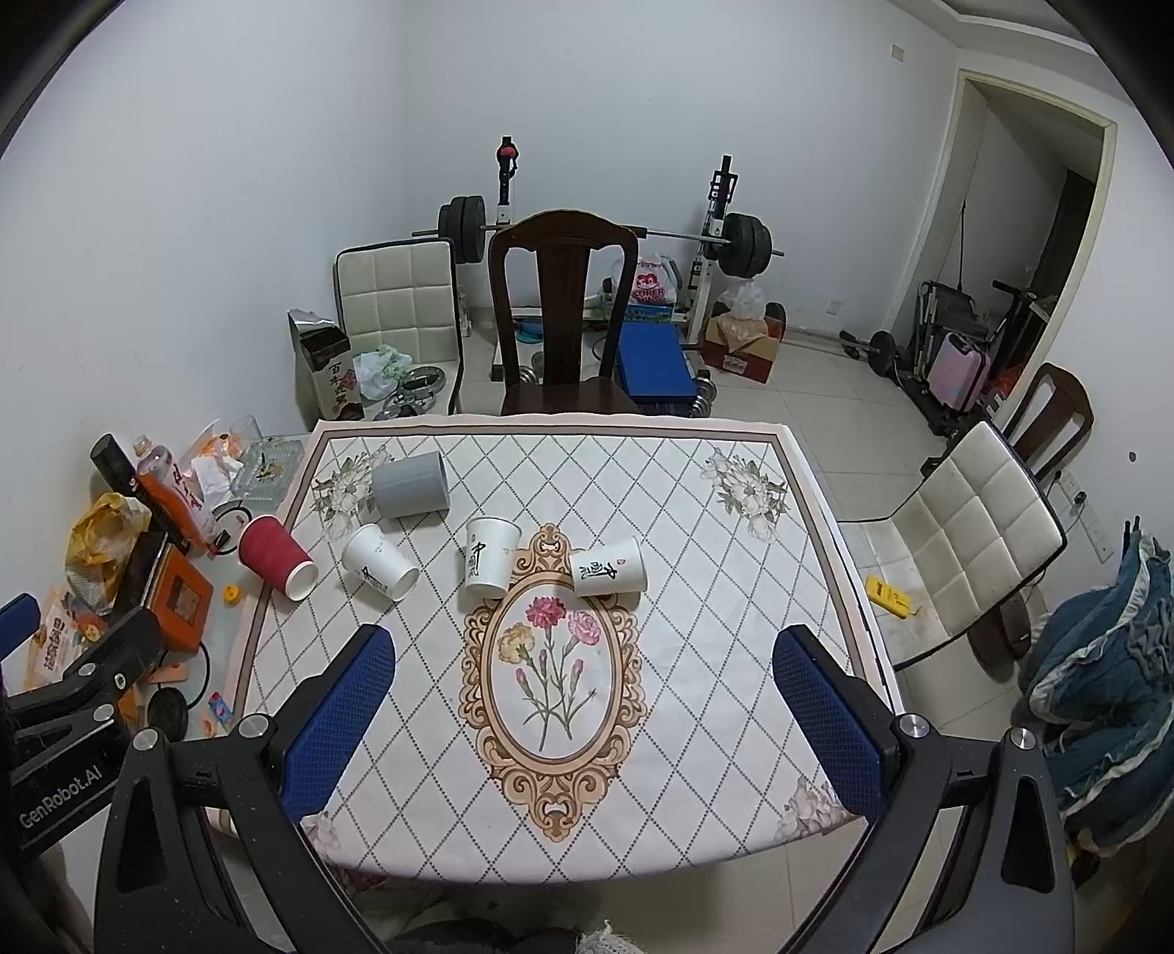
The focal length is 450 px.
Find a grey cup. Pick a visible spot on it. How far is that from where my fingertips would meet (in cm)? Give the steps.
Where the fingertips would meet: at (586, 623), depth ≈ 12.9 cm
Grey cup: at (413, 485), depth ≈ 58.9 cm
Forward = object depth - fingertip depth = 58.9 - 12.9 = 46.0 cm
Right of the fingertips ≈ -23.2 cm
Down from the fingertips ≈ -5.4 cm
Straight-line distance = √(forward² + right² + down²) = √(46.0² + (-23.2)² + (-5.4)²) = 51.8 cm
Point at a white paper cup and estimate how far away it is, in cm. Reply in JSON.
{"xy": [373, 558], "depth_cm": 52.1}
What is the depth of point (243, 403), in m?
0.820
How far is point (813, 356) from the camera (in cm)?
251.3
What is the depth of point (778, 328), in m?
2.118
